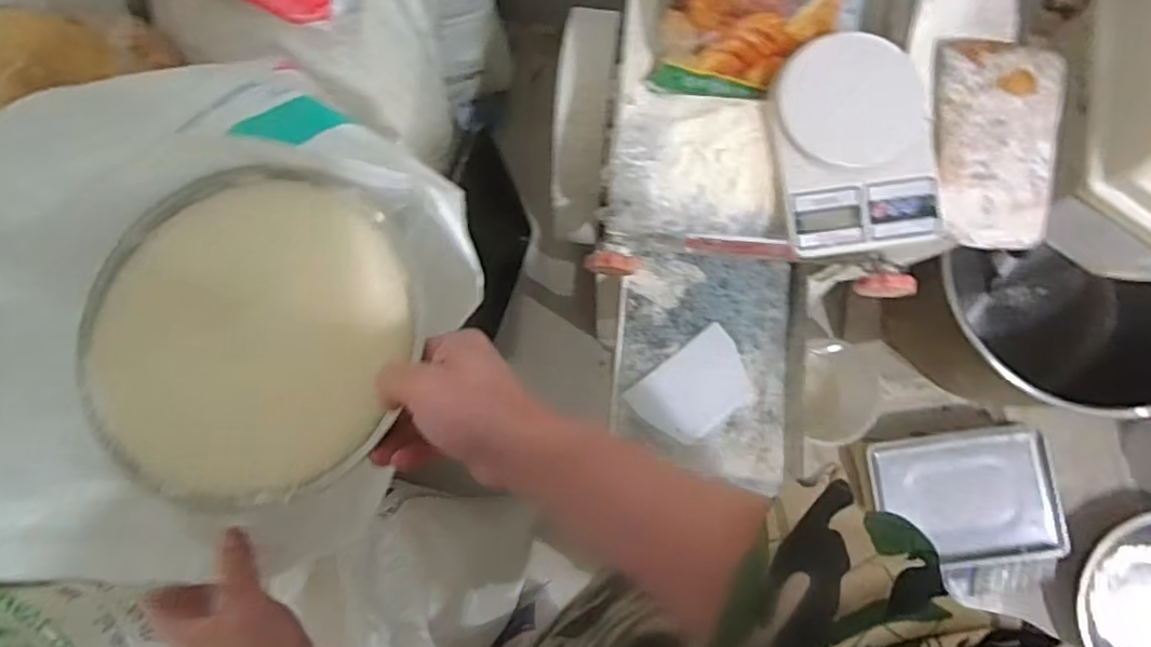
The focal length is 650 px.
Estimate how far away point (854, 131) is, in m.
0.653
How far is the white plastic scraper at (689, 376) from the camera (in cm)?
105.2
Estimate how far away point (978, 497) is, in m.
1.253
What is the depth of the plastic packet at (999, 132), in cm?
69.0
